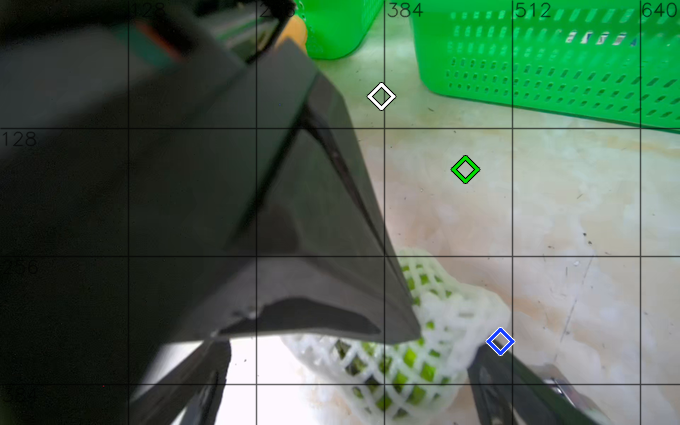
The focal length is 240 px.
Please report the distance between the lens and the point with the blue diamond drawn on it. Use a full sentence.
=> The distance between the lens and the point with the blue diamond drawn on it is 142 mm.
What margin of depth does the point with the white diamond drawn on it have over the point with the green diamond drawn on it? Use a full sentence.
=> The extra depth of the point with the white diamond drawn on it over the point with the green diamond drawn on it is 61 mm.
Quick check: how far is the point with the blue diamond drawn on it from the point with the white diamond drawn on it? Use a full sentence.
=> As the crow flies, the point with the blue diamond drawn on it to the point with the white diamond drawn on it is 227 mm.
